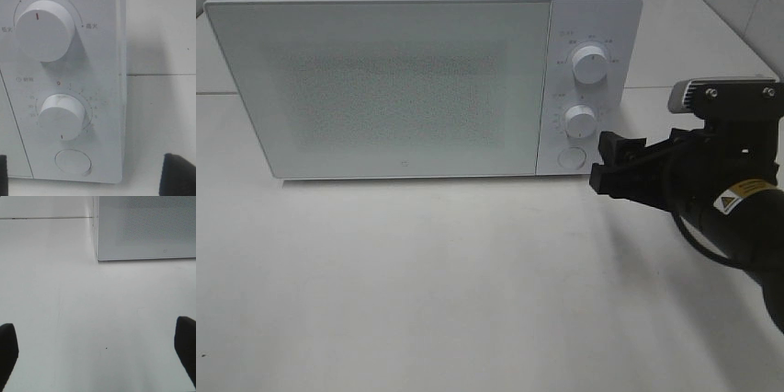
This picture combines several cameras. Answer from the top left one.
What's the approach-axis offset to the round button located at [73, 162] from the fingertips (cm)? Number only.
13.4
